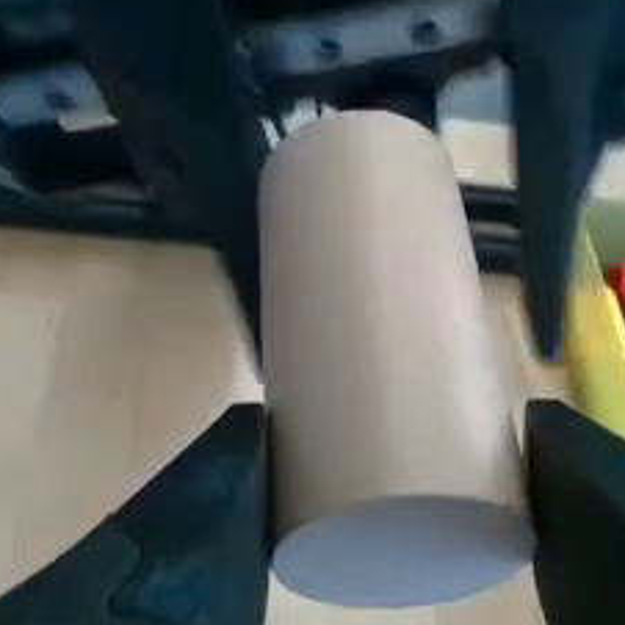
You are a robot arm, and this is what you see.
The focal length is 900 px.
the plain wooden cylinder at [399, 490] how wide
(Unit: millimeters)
27mm.
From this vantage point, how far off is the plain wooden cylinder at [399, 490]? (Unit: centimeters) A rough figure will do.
9cm.
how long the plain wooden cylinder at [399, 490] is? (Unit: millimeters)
65mm.
